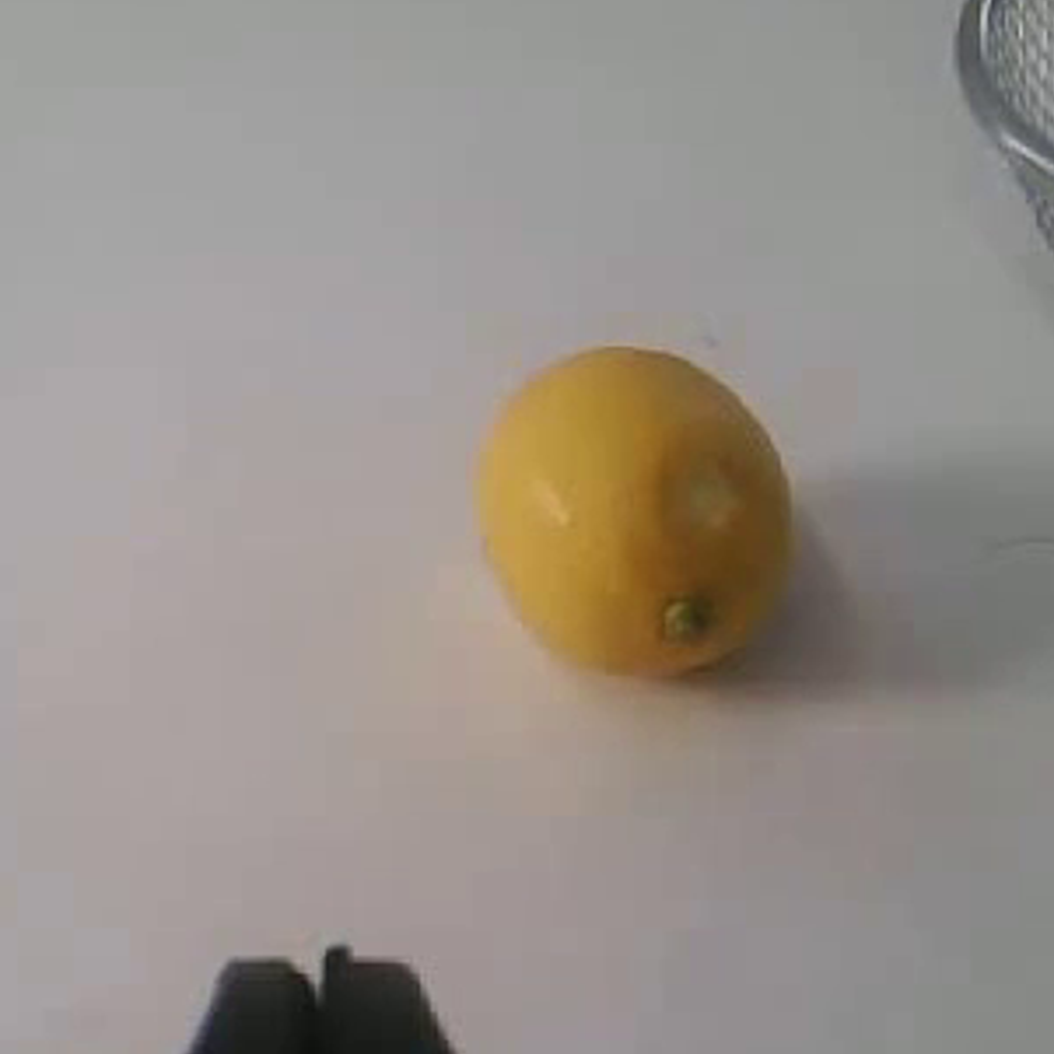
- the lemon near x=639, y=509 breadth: 0.052 m.
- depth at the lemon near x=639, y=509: 0.282 m.
